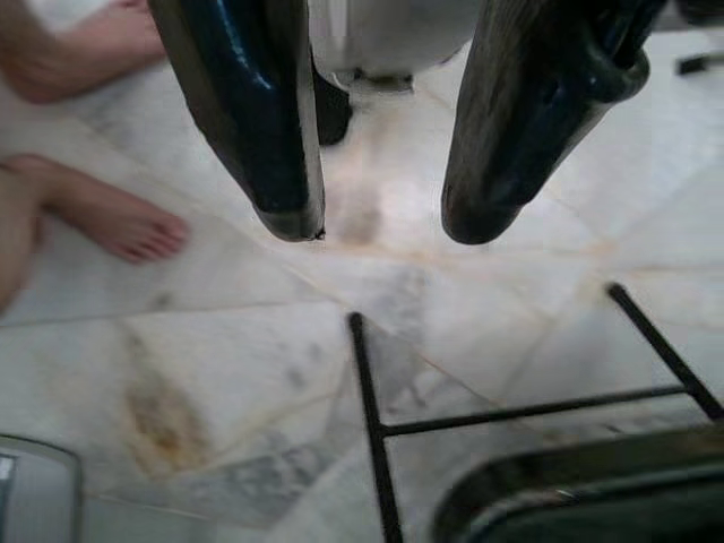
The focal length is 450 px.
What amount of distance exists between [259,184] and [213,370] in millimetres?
654

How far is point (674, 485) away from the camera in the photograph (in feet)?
0.895

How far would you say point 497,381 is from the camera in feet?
2.353

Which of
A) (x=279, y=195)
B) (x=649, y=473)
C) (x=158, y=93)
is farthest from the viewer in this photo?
(x=158, y=93)

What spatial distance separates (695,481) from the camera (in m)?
0.274

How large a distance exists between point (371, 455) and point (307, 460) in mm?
235

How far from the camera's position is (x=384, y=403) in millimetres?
702

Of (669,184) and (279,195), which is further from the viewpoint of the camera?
(669,184)

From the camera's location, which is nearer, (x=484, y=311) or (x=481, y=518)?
(x=481, y=518)

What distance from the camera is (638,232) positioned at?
2.303 feet

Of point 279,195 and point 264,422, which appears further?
point 264,422

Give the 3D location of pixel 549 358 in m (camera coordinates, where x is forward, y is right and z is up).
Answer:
(0.721, 0.303, -0.131)

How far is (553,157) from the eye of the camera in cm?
6.7

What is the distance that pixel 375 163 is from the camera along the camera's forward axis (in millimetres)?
648

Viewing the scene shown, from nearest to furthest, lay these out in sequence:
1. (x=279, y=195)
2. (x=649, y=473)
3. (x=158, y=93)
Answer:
1. (x=279, y=195)
2. (x=649, y=473)
3. (x=158, y=93)

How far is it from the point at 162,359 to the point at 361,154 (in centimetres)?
41.9

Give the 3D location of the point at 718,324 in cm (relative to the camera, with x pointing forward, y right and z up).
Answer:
(74.5, 59.9, -8.0)

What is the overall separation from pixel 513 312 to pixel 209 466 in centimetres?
53.0

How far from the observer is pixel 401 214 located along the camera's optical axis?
0.663 meters

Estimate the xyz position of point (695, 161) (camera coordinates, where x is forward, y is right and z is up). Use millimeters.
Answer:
(692, 519, 179)

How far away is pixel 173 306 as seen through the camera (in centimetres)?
65.2

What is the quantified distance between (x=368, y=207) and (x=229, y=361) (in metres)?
0.308

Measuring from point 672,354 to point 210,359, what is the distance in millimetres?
648
